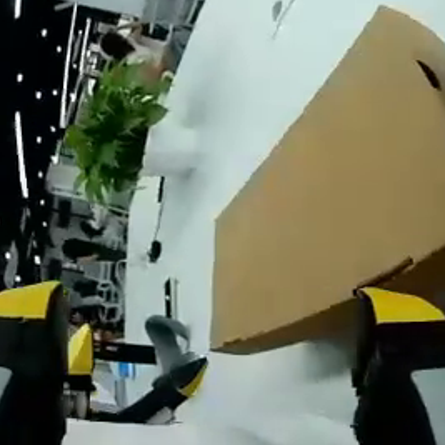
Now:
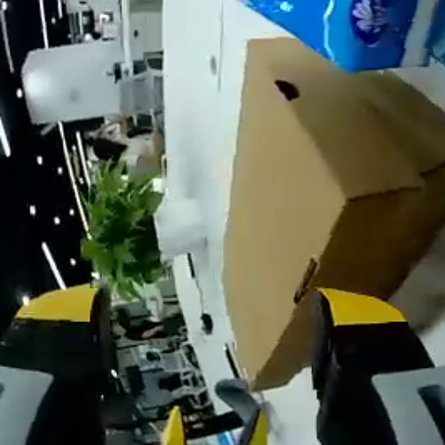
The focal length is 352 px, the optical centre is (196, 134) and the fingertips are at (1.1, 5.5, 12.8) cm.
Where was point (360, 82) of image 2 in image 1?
out of view
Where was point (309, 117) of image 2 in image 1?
out of view
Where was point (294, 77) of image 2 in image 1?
[434, 65]
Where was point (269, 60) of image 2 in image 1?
[411, 37]
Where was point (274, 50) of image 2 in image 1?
[413, 28]
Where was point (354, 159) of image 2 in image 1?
out of view
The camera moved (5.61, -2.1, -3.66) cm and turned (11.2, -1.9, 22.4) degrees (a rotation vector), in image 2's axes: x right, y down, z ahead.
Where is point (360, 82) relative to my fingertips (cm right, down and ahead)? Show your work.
Same point in image 1: out of view, so can't triangulate
Depth by eye ≈ 19.7 cm
Right of the camera ≈ 10.0 cm
Down from the camera ≈ -3.2 cm
Offset = (right, down, depth) - fingertips = (10.0, -3.2, 19.7) - (1.1, 5.5, 12.8) = (8.9, -8.7, 6.9) cm
Between the fingers? no
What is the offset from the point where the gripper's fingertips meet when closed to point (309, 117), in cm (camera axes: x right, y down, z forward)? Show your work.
Same point in image 1: out of view, so can't triangulate
Depth by eye ≈ 16.5 cm
Right of the camera ≈ 5.5 cm
Down from the camera ≈ -0.8 cm
Offset = (right, down, depth) - fingertips = (5.5, -0.8, 16.5) - (1.1, 5.5, 12.8) = (4.4, -6.3, 3.7) cm
Between the fingers? no
